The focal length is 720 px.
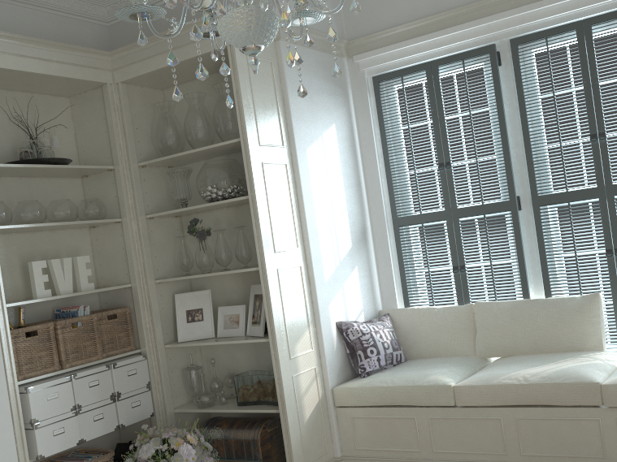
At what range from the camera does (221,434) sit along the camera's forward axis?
4.29m

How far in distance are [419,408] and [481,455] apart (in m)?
0.42

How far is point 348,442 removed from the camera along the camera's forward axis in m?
4.26

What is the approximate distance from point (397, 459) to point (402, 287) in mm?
1203

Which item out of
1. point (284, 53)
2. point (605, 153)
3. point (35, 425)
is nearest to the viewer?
point (35, 425)

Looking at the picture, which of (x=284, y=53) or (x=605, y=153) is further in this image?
(x=284, y=53)

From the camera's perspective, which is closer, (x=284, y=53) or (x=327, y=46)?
(x=284, y=53)

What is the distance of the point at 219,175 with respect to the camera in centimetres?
423

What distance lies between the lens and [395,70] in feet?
15.8

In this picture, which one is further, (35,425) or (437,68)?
(437,68)

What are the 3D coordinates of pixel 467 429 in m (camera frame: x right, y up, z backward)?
(0.86, -1.08, -3.84)

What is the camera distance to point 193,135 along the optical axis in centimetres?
441

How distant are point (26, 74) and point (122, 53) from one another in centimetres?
61

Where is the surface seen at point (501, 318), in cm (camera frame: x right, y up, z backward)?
(118, -54, -433)

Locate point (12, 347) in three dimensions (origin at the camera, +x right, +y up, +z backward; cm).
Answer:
(-154, -61, -383)

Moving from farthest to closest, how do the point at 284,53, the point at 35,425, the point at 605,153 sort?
the point at 284,53 > the point at 605,153 > the point at 35,425

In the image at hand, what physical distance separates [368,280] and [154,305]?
140 cm

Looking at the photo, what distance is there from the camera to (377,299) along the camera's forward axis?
4.90 m

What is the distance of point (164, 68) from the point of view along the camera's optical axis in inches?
171

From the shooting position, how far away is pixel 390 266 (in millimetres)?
4900

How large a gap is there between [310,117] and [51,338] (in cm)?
198

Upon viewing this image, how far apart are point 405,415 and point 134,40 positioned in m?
3.05

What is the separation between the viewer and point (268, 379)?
4.20 meters
